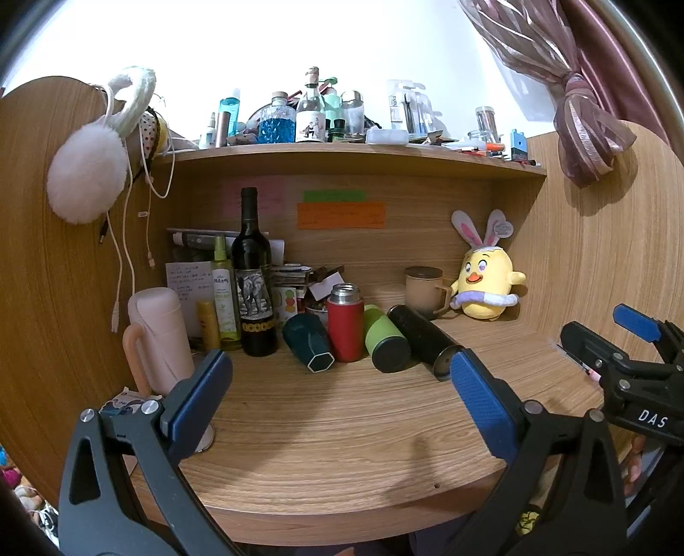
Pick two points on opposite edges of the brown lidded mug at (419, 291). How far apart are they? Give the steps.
Actual size ≈ 9.8 cm
Edge pixels: (404, 292), (446, 291)
Apparent size = √((446 − 404)² + (292 − 291)²) = 42 px
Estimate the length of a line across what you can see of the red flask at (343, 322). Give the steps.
Actual size ≈ 5.9 cm
Edge pixels: (327, 322), (363, 322)
Apparent size = 363 − 327 = 36 px
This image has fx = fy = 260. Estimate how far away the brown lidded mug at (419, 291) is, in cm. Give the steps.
Distance from the camera = focal length × actual size ÷ apparent size = 260 × 9.8 ÷ 42 = 60.7 cm
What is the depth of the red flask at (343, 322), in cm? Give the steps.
Distance from the camera = focal length × actual size ÷ apparent size = 260 × 5.9 ÷ 36 = 42.6 cm
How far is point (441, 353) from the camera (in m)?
0.351
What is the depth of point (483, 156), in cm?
38.8
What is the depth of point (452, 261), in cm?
66.1
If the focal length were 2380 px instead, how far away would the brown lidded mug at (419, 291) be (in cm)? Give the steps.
Distance from the camera = focal length × actual size ÷ apparent size = 2380 × 9.8 ÷ 42 = 555.3 cm
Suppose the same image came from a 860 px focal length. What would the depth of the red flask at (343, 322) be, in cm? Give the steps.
Distance from the camera = focal length × actual size ÷ apparent size = 860 × 5.9 ÷ 36 = 140.9 cm
